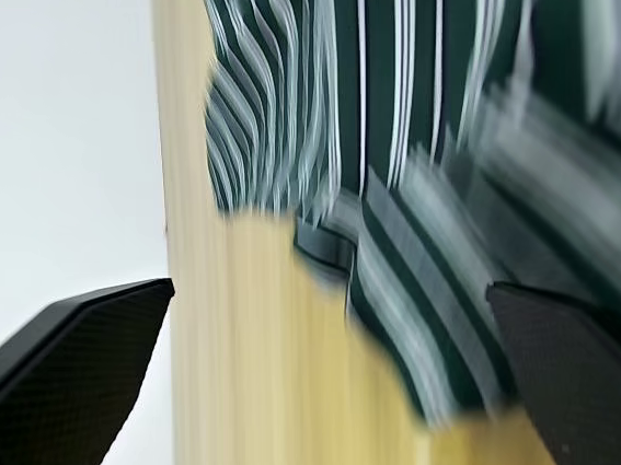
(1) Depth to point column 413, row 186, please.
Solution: Approx. 138 mm.
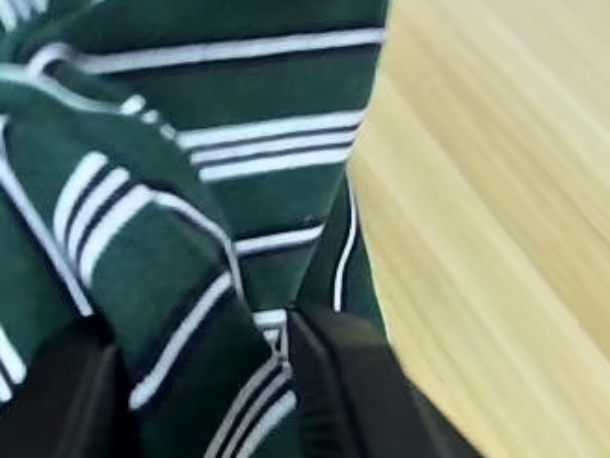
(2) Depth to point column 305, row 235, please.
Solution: Approx. 131 mm.
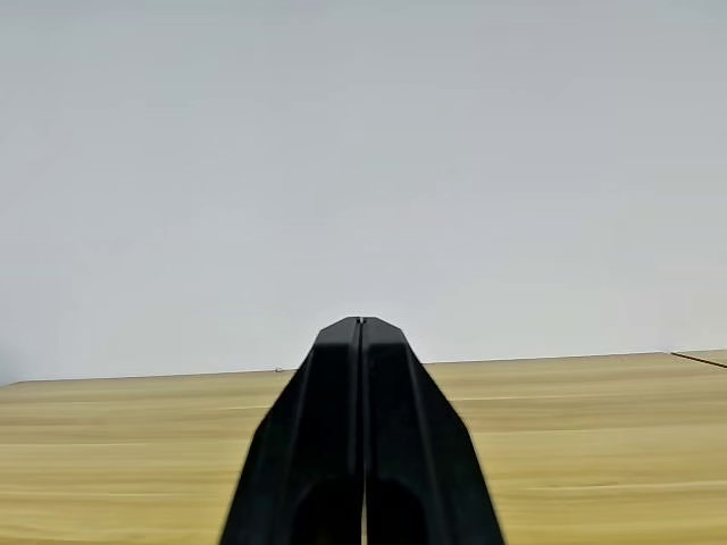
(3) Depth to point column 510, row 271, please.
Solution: Approx. 631 mm.
